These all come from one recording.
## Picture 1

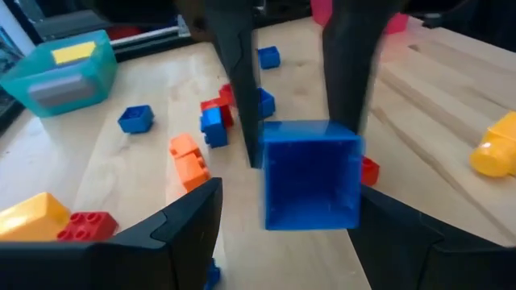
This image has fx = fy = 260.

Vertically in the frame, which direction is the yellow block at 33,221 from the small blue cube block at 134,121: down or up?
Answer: down
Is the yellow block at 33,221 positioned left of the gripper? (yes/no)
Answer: yes
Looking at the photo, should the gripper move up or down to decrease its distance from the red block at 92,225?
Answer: down
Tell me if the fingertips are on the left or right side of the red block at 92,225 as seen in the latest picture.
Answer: right
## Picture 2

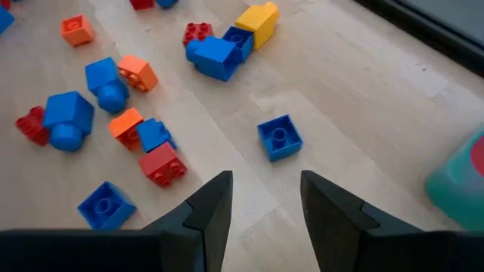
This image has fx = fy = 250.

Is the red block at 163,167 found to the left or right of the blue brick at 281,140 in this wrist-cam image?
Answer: left
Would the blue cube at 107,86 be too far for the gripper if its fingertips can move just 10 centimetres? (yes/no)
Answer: yes
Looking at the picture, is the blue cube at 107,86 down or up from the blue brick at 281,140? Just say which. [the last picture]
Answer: up
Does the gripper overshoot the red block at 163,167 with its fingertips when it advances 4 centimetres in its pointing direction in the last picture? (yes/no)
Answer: no
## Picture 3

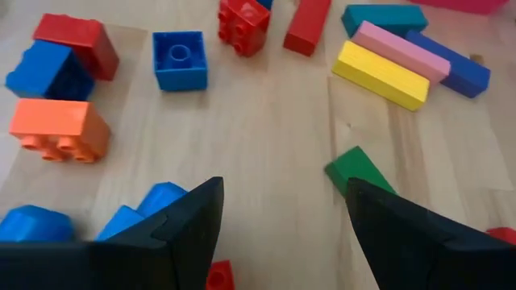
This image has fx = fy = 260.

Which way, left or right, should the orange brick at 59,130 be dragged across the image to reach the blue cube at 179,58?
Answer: right
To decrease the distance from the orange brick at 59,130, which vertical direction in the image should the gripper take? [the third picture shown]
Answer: up
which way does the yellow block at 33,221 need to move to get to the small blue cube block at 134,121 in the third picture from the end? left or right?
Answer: right
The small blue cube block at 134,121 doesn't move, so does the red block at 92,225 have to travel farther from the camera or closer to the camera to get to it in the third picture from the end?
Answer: farther
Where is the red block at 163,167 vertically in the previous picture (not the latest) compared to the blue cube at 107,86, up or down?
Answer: down
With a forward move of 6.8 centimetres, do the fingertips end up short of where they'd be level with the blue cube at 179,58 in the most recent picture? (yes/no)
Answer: yes
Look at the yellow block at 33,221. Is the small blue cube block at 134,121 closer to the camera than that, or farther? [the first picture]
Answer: farther
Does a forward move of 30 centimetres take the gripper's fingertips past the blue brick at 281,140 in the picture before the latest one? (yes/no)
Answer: yes
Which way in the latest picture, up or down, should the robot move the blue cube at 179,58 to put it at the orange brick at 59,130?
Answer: down
